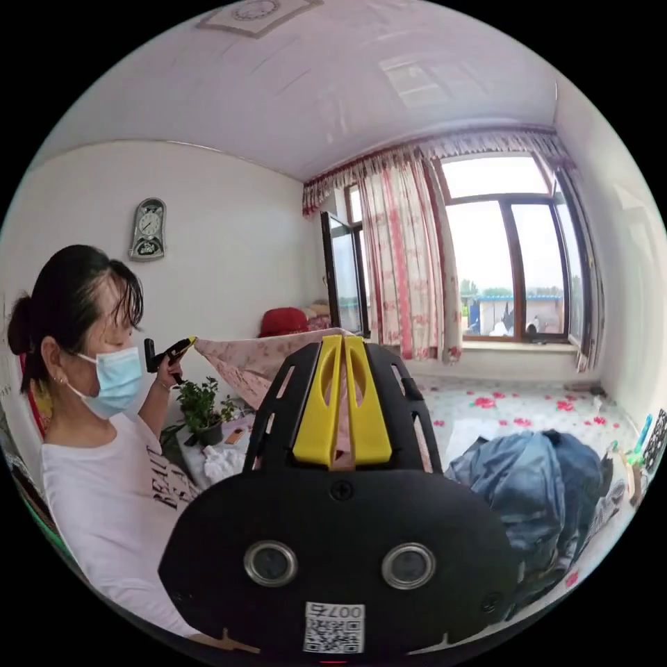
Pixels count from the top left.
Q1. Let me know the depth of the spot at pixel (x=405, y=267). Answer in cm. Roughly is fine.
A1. 180 centimeters

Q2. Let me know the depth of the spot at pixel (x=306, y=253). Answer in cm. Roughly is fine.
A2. 232 centimeters

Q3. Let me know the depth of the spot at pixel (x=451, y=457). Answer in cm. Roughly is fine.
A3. 83 centimeters

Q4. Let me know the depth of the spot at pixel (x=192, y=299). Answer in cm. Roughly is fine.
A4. 137 centimeters

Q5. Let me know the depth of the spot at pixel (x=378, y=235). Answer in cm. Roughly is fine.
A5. 188 centimeters

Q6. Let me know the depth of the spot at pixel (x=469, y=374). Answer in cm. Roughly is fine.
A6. 166 centimeters

